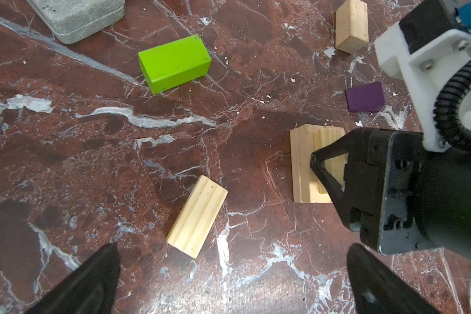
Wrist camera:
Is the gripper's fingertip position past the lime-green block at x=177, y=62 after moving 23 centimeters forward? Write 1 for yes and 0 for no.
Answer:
1
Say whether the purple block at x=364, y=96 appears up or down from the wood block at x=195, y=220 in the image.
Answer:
Up.
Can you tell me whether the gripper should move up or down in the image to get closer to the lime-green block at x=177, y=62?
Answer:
Up.
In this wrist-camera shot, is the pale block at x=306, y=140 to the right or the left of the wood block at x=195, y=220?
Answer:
Right.
